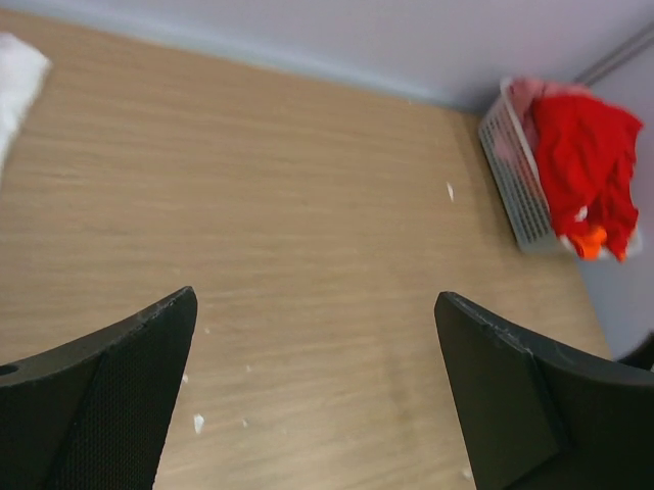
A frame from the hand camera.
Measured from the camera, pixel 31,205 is 39 cm away.
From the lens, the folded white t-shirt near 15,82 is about 41 cm away.
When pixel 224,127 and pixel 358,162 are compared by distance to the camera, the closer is pixel 224,127.
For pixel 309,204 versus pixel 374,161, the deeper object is pixel 374,161.
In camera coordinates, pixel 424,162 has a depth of 69 cm.
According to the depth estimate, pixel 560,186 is 63 cm from the camera.
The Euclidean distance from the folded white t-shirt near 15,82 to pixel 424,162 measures 57 cm.
